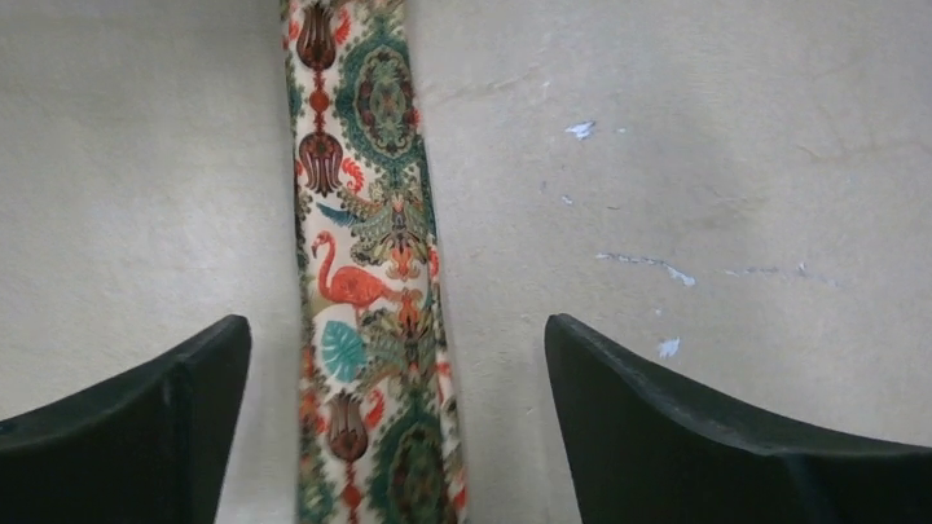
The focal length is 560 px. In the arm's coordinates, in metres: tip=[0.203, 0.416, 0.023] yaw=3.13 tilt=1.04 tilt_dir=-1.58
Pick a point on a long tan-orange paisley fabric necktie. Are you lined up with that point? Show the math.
Long tan-orange paisley fabric necktie: at (382, 516)
Spot straight below the gripper: (397, 326)
Gap right in the image ≈ -0.004 m
Gap up in the image ≈ -0.051 m
Image right, in the arm's axes = (cos(yaw), sin(yaw)) = (cos(3.13), sin(3.13)) = (-1.000, 0.012)
Image up, in the arm's axes = (-sin(yaw), cos(yaw)) = (-0.012, -1.000)
Move = gap right × image right + gap up × image up = -0.004 × (-1.000, 0.012) + (-0.051) × (-0.012, -1.000) = (0.005, 0.051) m
New position = tip + move = (0.203, 0.416) + (0.005, 0.051) = (0.208, 0.467) m
Length of the move = √(0.005² + 0.051²) = 0.051 m
Lined up (within 0.02 m)? 0.051 ≥ 0.02, so no
